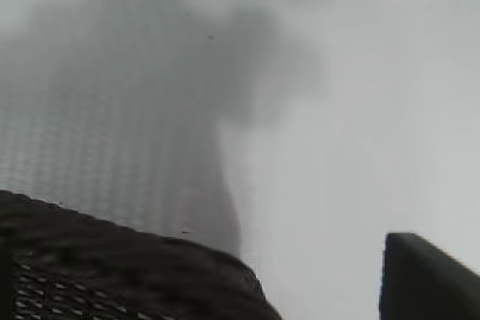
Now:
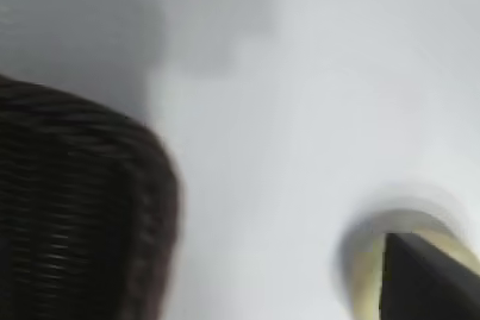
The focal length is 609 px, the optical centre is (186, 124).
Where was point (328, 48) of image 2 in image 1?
out of view
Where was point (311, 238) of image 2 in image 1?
out of view
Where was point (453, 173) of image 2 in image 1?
out of view
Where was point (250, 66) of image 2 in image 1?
out of view
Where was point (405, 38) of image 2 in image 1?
out of view
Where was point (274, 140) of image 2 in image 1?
out of view
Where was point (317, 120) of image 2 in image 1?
out of view
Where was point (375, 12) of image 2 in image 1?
out of view
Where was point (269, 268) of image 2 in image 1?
out of view
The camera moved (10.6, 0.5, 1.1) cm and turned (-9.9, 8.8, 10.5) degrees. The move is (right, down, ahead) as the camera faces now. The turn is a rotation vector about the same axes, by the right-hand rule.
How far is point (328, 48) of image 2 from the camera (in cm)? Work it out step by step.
In image 1: out of view, so can't triangulate
Estimated depth ≈ 28.3 cm
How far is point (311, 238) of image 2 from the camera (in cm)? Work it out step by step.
In image 1: out of view, so can't triangulate
Estimated depth ≈ 28.9 cm
